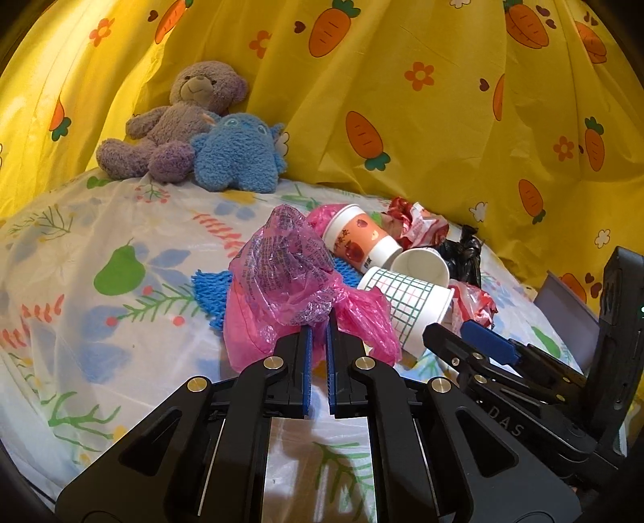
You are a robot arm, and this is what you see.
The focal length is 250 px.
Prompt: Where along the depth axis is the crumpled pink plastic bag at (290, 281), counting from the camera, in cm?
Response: Estimated at 10.8 centimetres.

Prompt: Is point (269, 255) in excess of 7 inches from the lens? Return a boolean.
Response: false

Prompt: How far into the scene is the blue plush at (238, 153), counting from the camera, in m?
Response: Estimated at 0.403 metres.

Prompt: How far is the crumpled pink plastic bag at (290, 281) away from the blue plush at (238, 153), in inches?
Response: That's roughly 15.0 inches.

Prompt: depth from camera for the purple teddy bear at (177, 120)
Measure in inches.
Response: It's roughly 16.7 inches from the lens.

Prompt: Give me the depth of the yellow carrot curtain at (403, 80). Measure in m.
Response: Looks like 0.460 metres.

